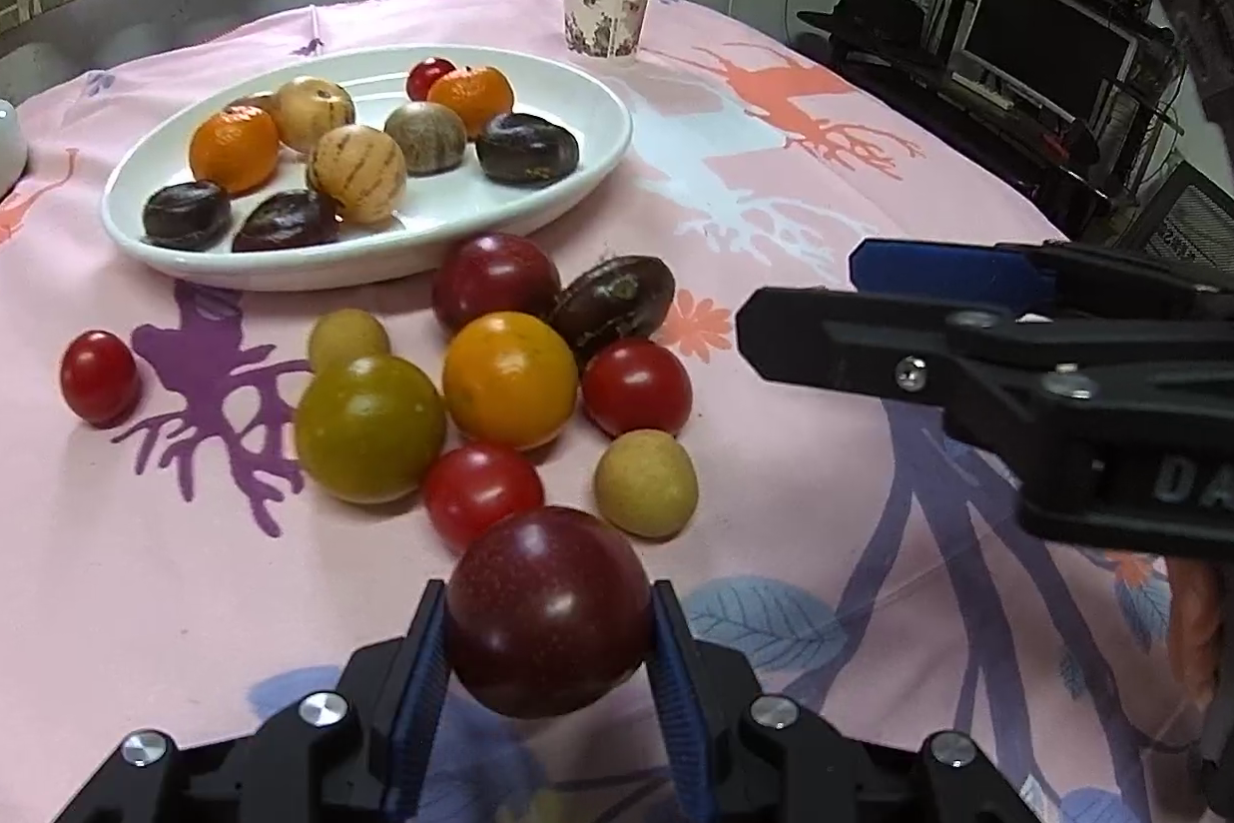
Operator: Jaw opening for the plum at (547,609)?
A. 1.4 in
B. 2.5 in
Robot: A
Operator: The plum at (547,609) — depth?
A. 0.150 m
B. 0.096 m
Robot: B
